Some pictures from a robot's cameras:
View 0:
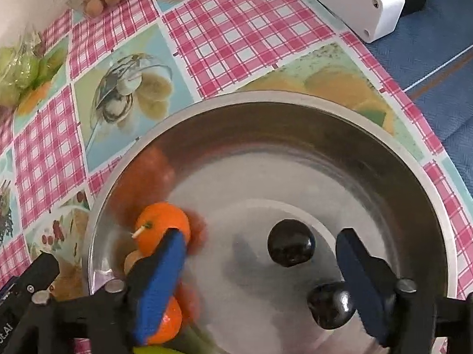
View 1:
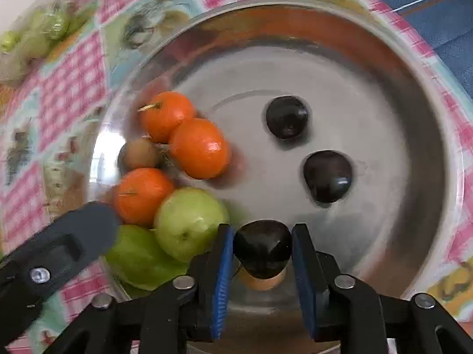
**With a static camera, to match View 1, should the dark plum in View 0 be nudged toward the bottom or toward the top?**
toward the top

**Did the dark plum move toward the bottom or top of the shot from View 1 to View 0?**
bottom

